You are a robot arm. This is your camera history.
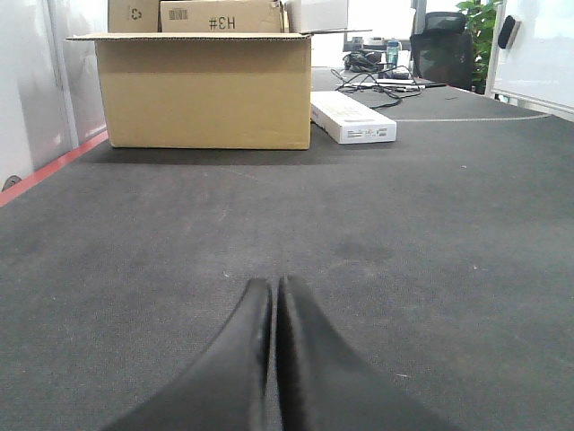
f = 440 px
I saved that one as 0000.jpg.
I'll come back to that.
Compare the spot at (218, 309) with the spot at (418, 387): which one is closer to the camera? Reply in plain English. The spot at (418, 387) is nearer the lens.
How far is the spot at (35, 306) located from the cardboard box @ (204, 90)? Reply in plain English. About 60.1 cm.
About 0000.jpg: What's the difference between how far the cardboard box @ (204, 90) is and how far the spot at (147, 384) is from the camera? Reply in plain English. Looks like 59.3 cm.
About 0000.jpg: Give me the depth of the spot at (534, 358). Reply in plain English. I'd estimate 35.6 cm.
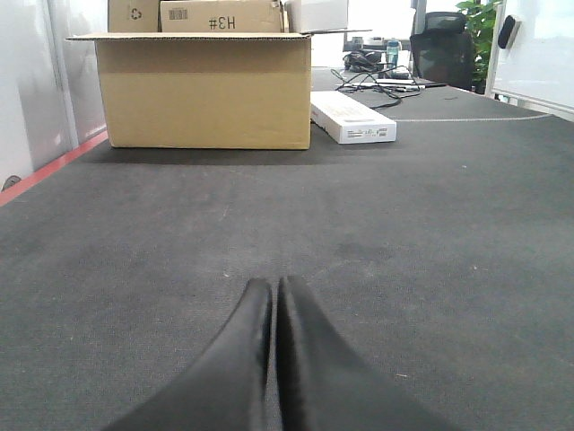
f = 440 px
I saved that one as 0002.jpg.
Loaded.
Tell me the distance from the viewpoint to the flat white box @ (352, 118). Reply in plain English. About 108.8 cm.
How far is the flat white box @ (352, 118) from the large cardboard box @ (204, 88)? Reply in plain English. I'd say 37.4 cm.
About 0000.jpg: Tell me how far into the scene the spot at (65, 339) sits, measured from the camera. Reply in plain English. About 38.2 cm from the camera.
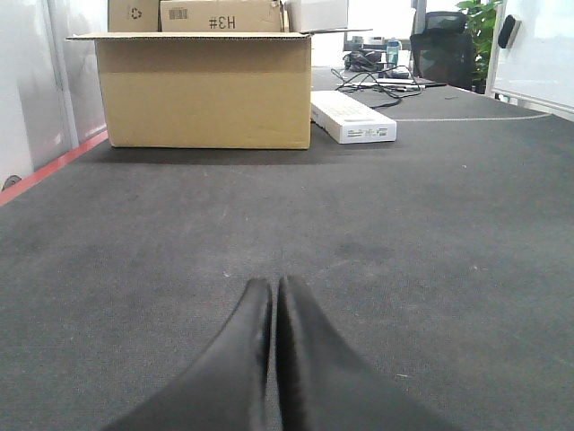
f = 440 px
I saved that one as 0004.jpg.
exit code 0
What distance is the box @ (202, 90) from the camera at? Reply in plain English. Approximately 92.6 cm.
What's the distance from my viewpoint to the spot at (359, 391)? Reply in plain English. 6.7 cm.
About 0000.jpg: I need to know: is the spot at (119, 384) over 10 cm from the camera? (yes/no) yes
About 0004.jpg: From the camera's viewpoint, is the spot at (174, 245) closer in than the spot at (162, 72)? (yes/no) yes
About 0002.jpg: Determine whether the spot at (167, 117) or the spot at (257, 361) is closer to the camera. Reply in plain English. The nearer one is the spot at (257, 361).
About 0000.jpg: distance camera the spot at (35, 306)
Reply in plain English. Around 42.7 cm.
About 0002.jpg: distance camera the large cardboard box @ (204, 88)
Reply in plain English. Somewhere near 92.4 cm.
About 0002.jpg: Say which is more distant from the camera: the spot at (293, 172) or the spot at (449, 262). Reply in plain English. The spot at (293, 172).
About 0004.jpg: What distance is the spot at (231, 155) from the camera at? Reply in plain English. About 93.6 cm from the camera.
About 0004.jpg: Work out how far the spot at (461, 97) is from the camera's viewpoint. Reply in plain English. I'd say 166.9 cm.
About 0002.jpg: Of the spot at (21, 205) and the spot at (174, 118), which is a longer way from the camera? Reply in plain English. It would be the spot at (174, 118).
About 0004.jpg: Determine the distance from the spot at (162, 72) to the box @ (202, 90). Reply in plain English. Close to 8.6 cm.
